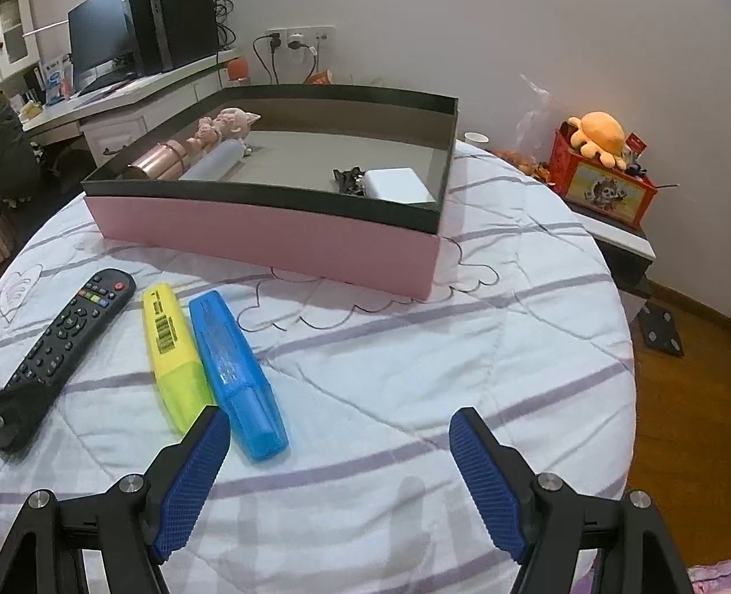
Checking: how far is point (564, 173) from my camera right now? Round it. Answer in a sentence.
=> Point (564, 173) has a depth from the camera of 0.87 metres.
Who's closer to the camera, the markers at (213, 365) or point (224, 286)? Answer in a sentence.
=> The markers at (213, 365) and point (224, 286) differ in depth, and the closer of them is the markers at (213, 365).
Quick one: depth of point (290, 343)? Round it. Answer in a sentence.
=> From the viewpoint of this photo, point (290, 343) is 0.18 metres away.
How far back from the lens is point (429, 310)? Round it. Answer in a sentence.
=> By my estimate, point (429, 310) is 0.20 metres from the camera.
Estimate depth: point (90, 458). Round it. Answer in a sentence.
=> In this image, the depth of point (90, 458) is roughly 0.12 metres.
Find which of point (463, 84) and point (344, 189) lies farther from the camera. Answer in a sentence.
=> From the camera's viewpoint, the farther of point (463, 84) and point (344, 189) is point (463, 84).
Compute the norm of the vector from the markers at (213, 365) to point (290, 343). Round it. Answer in a sentence.
=> Measured in 3D, the distance from the markers at (213, 365) to point (290, 343) is 0.04 metres.
